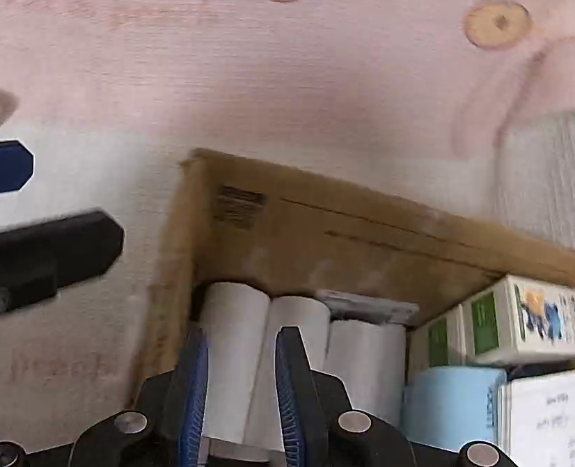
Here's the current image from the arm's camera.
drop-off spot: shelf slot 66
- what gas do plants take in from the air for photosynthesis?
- carbon dioxide
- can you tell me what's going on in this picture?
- black gripper fingers are over an open box holding white cylinders, a light blue item and some small packages, with pinkish fabric around it.
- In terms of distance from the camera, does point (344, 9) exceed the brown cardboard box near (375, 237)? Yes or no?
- yes
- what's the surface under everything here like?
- a pale pinkish patterned fabric
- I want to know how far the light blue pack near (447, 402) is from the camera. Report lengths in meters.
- roughly 0.249 m
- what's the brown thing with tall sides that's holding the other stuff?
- an open cardboard box
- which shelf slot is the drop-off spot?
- slot 66
